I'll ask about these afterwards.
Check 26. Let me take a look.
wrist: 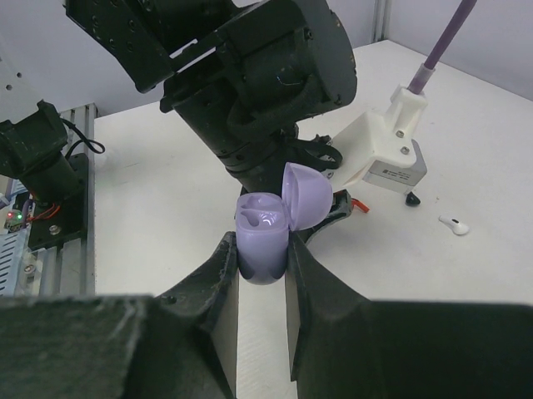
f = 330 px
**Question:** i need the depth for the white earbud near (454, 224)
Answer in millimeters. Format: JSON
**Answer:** {"value_mm": 358}

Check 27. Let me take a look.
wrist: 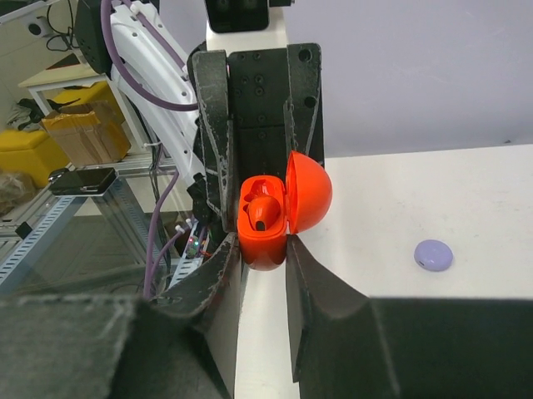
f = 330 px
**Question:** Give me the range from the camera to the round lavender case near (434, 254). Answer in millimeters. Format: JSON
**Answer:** {"value_mm": 455}

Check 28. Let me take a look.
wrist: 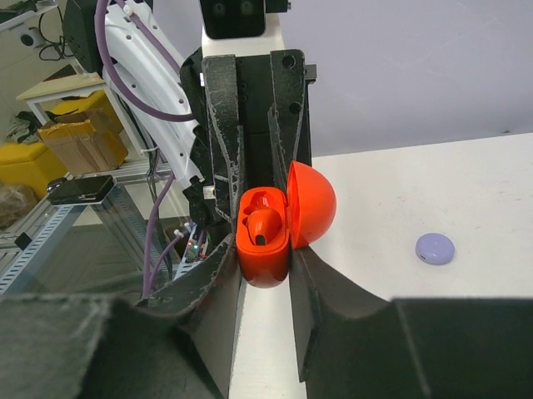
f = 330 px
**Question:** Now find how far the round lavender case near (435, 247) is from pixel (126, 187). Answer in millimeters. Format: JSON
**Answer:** {"value_mm": 755}

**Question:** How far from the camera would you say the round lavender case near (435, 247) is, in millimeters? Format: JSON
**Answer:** {"value_mm": 449}

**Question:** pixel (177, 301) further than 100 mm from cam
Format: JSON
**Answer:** {"value": false}

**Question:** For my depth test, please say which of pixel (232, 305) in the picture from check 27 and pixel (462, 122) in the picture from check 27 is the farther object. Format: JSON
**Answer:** {"value": "pixel (462, 122) in the picture from check 27"}

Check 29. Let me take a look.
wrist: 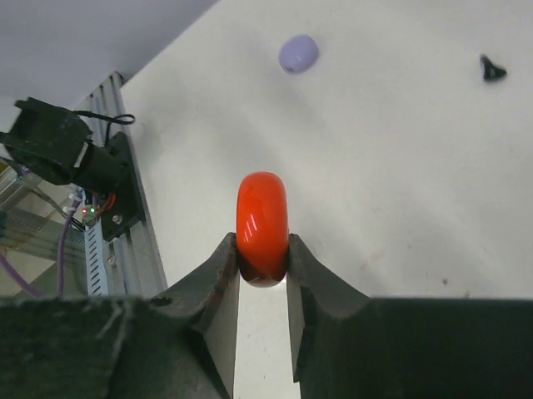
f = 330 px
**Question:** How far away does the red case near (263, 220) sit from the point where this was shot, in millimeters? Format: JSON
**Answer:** {"value_mm": 122}

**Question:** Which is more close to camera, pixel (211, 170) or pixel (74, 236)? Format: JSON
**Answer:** {"value": "pixel (211, 170)"}

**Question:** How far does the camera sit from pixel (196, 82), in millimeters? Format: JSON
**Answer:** {"value_mm": 505}

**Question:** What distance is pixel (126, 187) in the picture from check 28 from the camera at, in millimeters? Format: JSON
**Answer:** {"value_mm": 872}

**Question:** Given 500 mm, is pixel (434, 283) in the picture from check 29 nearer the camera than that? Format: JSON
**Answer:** {"value": true}

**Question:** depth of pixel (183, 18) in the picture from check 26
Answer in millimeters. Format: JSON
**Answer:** {"value_mm": 184}

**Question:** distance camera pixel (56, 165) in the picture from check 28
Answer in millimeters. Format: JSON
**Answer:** {"value_mm": 2313}

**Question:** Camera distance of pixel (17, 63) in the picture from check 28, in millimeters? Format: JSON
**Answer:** {"value_mm": 2415}

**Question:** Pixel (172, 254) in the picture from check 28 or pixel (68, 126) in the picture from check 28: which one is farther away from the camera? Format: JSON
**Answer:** {"value": "pixel (68, 126) in the picture from check 28"}

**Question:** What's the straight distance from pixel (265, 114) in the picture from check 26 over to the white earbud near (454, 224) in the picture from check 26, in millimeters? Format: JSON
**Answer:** {"value_mm": 277}

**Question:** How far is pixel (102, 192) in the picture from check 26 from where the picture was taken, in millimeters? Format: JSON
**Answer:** {"value_mm": 472}

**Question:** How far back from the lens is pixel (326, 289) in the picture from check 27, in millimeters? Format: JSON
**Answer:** {"value_mm": 84}

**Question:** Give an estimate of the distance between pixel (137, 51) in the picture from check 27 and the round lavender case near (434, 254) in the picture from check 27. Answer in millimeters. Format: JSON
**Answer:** {"value_mm": 469}

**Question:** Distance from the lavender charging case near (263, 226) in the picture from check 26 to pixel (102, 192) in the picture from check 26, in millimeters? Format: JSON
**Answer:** {"value_mm": 427}

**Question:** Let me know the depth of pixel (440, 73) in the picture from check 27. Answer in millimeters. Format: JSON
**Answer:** {"value_mm": 650}

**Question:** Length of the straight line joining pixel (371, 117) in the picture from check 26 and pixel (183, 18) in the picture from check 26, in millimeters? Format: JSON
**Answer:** {"value_mm": 143}

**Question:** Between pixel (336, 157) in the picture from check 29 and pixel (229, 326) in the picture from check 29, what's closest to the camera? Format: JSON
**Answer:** {"value": "pixel (229, 326) in the picture from check 29"}

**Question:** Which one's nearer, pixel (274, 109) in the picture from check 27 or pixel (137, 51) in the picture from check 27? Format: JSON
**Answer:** {"value": "pixel (274, 109) in the picture from check 27"}

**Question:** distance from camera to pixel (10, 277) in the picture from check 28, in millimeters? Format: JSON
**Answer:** {"value_mm": 610}

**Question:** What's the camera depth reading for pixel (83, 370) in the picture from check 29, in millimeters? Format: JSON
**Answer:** {"value_mm": 30}

